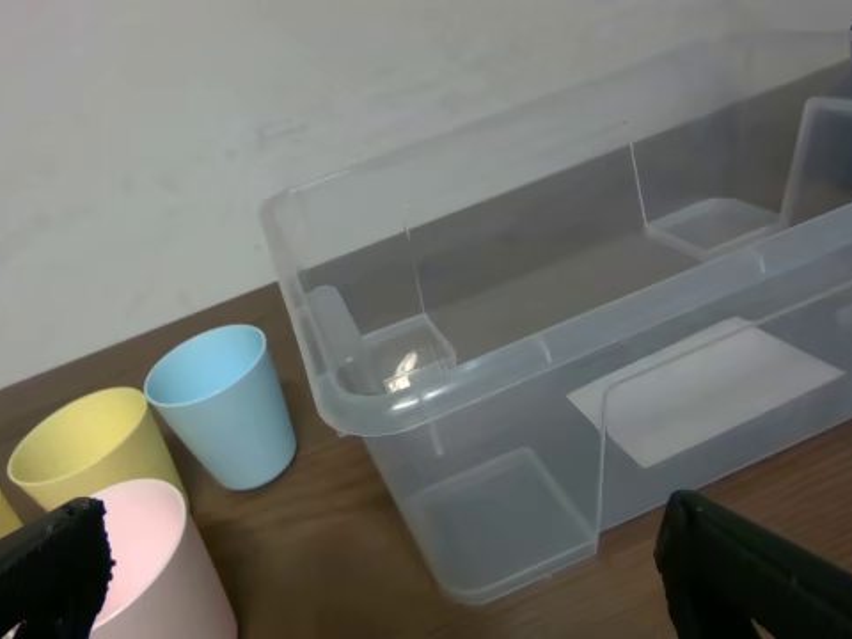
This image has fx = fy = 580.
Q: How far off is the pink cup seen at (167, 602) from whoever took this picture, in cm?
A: Maybe 21.9 centimetres.
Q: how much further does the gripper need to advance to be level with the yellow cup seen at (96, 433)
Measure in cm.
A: Approx. 21.1 centimetres.
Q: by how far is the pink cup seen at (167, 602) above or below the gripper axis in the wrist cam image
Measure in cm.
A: Go 12.1 centimetres down.
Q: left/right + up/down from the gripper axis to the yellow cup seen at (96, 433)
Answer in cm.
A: It's 16.7 centimetres to the left and 14.3 centimetres down in the gripper's frame.
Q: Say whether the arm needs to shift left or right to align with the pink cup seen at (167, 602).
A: Left for the pink cup seen at (167, 602).
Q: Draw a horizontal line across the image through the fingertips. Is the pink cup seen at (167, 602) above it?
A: No.
